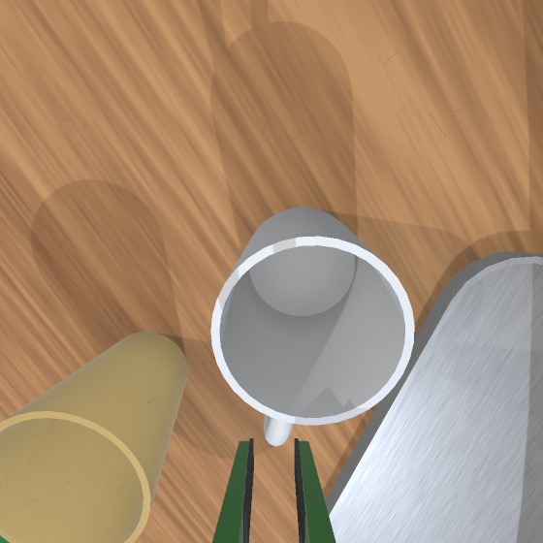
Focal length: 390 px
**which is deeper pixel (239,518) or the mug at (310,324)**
The mug at (310,324)

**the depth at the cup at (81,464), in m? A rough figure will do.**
0.21 metres

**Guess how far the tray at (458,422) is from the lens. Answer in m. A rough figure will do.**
0.26 metres

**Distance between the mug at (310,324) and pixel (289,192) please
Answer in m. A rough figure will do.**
0.08 metres

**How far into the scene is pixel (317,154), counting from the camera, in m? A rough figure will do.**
0.22 metres

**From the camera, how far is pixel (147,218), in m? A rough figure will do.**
0.24 metres

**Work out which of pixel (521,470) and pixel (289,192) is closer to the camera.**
Pixel (289,192)

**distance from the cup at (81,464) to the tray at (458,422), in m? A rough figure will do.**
0.23 metres

